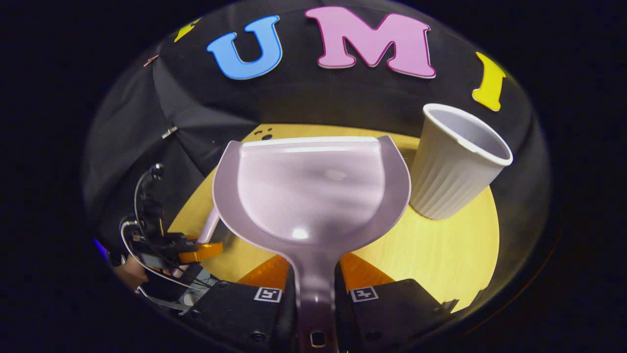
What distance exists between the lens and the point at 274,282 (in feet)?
0.243

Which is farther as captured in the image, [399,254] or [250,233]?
[399,254]

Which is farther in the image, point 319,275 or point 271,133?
point 271,133

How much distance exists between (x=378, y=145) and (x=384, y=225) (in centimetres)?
10.6

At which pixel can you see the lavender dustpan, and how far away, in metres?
(314, 191), 0.159 metres

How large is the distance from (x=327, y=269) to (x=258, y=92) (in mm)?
549

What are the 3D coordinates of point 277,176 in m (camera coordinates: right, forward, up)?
(-0.040, 0.168, 0.005)

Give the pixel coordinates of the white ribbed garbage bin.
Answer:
(453, 164)

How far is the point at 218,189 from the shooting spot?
0.442ft

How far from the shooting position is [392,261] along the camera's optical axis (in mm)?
221

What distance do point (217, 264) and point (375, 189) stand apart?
363 millimetres

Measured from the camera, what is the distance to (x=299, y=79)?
34.2 centimetres

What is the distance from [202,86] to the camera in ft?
1.278

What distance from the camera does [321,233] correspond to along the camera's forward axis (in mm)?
141

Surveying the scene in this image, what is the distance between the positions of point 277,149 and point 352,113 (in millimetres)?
334

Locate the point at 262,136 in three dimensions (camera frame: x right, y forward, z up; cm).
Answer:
(-20.3, 57.0, 19.8)

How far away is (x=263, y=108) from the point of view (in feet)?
1.583

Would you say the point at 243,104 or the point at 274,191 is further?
the point at 243,104

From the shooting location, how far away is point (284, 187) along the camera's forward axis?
163 mm

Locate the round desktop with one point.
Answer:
(441, 250)
